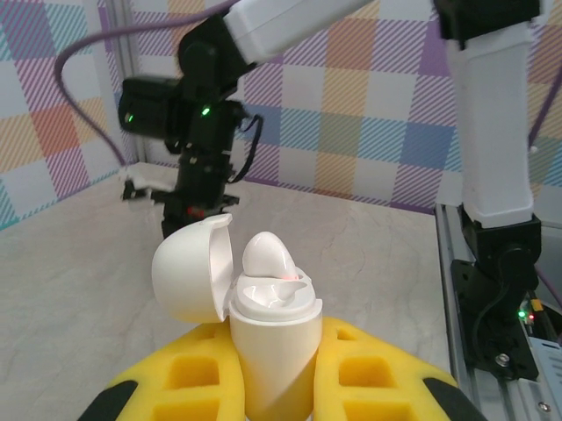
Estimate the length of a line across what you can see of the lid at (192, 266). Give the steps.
Real size ≈ 2.0 cm
Opposite edges: (192, 224), (192, 322)
Size in the image = 322 − 224 = 98 px
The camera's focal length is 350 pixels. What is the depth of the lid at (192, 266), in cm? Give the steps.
Depth = focal length × real size / size in the image = 350 × 2.0 / 98 = 7.1 cm
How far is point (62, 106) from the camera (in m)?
0.69
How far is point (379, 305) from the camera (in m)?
0.46
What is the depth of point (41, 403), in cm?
32.3
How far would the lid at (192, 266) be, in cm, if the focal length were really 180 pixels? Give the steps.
Depth = focal length × real size / size in the image = 180 × 2.0 / 98 = 3.7 cm
